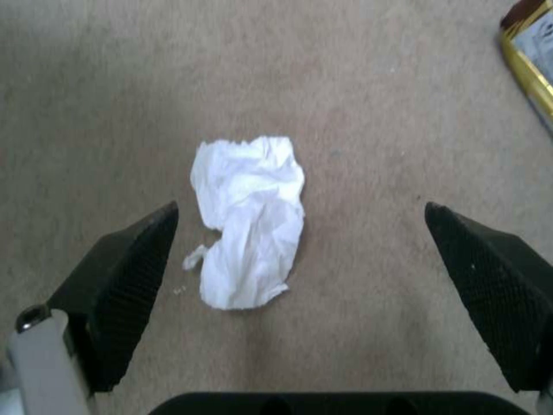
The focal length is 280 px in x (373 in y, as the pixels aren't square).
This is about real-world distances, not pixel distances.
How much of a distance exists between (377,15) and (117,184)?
0.253 metres

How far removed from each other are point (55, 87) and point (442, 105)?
33.2 centimetres

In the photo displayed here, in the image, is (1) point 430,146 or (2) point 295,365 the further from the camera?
(1) point 430,146

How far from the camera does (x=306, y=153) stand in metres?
0.232

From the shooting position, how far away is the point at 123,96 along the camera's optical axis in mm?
233

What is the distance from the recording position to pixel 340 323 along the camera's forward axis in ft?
0.672

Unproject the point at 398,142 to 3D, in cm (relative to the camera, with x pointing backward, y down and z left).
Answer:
(-23.9, -4.1, -10.3)

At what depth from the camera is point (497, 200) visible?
234 millimetres

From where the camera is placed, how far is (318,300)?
8.16 inches

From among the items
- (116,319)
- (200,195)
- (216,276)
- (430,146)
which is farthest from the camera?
(430,146)

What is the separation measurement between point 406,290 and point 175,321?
0.560 feet

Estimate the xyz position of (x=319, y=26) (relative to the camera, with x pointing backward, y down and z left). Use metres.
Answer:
(-0.257, -0.124, -0.039)

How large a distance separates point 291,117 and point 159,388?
0.181m

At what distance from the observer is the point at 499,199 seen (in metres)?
0.234

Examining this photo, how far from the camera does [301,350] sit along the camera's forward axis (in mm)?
200

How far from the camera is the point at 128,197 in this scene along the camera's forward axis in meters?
0.215

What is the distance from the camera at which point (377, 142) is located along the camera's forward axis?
0.238 m

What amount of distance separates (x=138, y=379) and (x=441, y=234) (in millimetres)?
194

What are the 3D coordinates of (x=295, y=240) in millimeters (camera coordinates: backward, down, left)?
(-196, 18, -13)

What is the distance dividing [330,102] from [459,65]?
129mm

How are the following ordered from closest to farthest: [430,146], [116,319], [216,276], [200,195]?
[116,319] → [216,276] → [200,195] → [430,146]

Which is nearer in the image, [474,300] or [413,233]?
[474,300]

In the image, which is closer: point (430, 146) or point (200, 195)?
point (200, 195)
